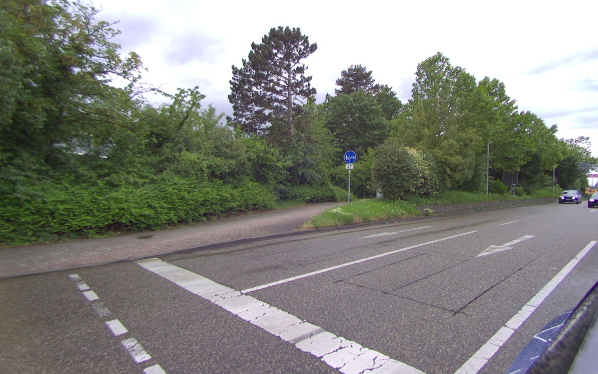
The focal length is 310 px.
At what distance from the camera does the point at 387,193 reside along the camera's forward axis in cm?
1659

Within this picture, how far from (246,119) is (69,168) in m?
15.2

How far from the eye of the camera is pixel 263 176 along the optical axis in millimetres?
17786

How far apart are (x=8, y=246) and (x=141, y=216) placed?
3346mm

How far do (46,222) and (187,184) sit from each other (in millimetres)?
4579

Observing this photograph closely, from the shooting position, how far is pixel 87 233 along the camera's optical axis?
859 cm

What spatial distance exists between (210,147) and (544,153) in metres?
44.7

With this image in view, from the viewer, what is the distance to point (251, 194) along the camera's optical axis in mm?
15955

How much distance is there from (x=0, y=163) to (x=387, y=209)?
1360 centimetres

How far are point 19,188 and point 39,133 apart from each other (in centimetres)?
310

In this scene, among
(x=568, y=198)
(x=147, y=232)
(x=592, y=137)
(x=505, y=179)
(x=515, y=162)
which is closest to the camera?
(x=147, y=232)

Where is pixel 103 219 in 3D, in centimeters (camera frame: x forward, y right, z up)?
(893, -554, -101)

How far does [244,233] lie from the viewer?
9.29 metres

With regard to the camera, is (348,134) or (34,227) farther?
(348,134)

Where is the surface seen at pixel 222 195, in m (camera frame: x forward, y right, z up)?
(13.71, -3.19, -0.52)

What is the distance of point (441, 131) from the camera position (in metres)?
23.7

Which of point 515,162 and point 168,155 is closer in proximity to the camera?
point 168,155

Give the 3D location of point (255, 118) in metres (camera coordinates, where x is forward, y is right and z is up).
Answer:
(23.77, -3.00, 4.78)

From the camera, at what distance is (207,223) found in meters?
11.8

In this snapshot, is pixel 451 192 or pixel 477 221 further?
pixel 451 192

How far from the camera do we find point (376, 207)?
14.1m

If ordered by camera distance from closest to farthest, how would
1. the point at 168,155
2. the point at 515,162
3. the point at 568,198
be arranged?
1. the point at 168,155
2. the point at 515,162
3. the point at 568,198

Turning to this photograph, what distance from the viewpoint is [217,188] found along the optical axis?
13432 mm
